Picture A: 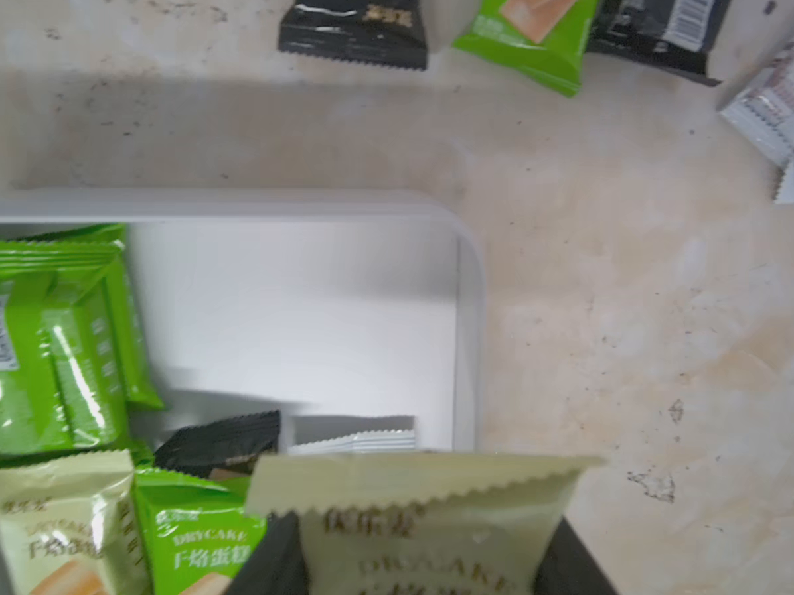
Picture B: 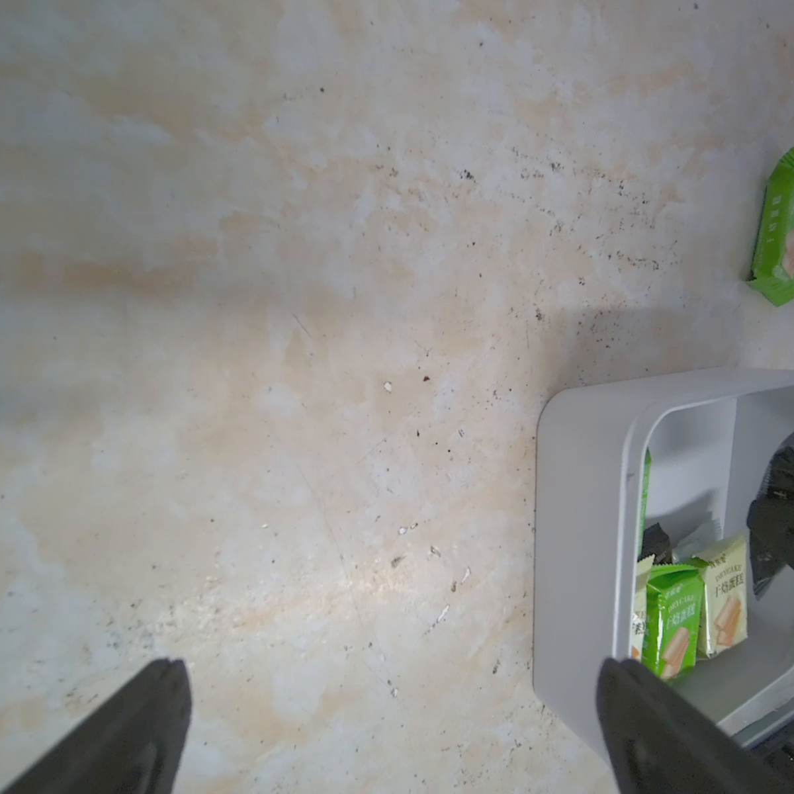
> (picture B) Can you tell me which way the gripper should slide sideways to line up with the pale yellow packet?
right
